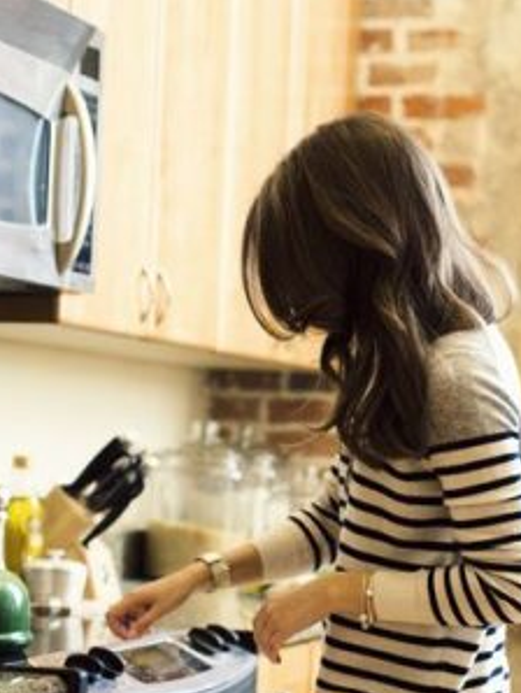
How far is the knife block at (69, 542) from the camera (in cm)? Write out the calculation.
Endpoints: (41, 500), (120, 596)
Real size ≈ 21.2 cm
Size in pixels = √((120 − 41)² + (596 − 500)²) = 124 px
Focal length ≈ 2120 px
Distance from the camera = focal length × real size ÷ size in pixels = 2120 × 21.2 ÷ 124 = 362.5 cm
